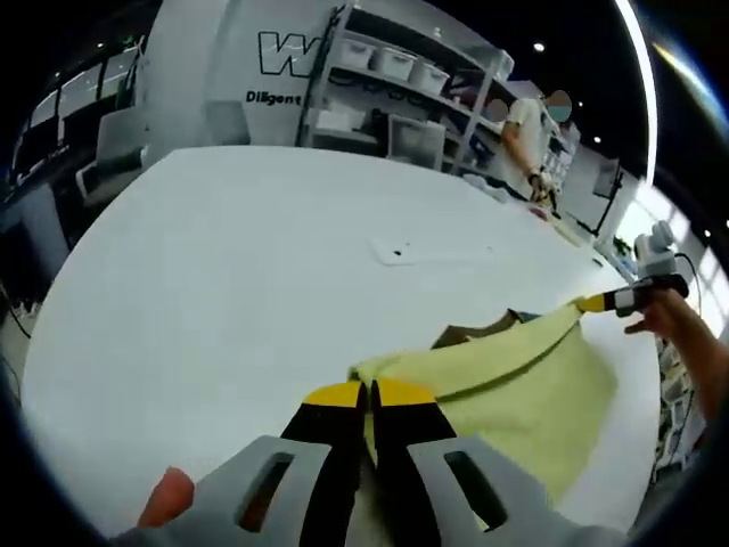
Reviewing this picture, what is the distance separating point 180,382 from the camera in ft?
0.368

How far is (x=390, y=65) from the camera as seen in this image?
1.324 meters

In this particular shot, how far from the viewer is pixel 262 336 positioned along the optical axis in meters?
0.165

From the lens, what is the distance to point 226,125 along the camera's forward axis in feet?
3.796

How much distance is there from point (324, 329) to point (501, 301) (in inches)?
9.18

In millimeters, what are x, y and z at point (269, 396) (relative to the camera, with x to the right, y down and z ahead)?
(-65, 78, 131)

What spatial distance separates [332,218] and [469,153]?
10.534 feet

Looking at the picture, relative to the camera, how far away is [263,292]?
0.652 ft

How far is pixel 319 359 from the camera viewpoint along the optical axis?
0.164m

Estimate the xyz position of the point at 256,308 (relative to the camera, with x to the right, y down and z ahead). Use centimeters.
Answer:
(-9.4, 2.9, 18.3)

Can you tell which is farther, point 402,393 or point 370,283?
point 370,283

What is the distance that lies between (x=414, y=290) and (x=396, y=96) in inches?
102.61

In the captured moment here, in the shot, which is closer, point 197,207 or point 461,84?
point 197,207

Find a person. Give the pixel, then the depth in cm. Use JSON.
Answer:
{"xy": [526, 131], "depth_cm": 99.5}

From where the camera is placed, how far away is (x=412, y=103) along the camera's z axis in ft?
7.048

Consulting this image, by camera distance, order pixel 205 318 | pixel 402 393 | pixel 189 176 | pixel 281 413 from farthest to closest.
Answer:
1. pixel 189 176
2. pixel 205 318
3. pixel 281 413
4. pixel 402 393

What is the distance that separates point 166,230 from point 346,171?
1.428 feet

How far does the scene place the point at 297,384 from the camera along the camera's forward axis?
14.4cm
